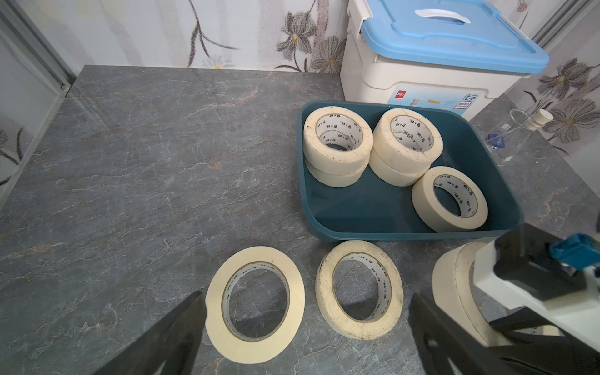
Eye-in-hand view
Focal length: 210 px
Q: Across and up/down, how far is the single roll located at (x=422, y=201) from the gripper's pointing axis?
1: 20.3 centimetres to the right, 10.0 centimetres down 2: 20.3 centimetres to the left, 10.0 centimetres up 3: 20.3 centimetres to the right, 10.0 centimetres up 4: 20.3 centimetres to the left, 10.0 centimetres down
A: 1
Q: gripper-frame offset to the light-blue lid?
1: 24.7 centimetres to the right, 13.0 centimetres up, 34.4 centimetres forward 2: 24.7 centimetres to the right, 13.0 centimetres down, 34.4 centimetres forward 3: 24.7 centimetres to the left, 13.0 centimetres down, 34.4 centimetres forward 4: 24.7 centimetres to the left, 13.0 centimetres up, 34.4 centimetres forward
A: 1
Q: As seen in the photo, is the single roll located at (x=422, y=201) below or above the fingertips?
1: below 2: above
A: 2
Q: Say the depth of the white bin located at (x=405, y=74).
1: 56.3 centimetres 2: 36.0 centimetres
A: 2
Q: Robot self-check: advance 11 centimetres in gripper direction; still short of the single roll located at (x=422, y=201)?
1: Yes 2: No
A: 1
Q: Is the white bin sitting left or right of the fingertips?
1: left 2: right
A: 2
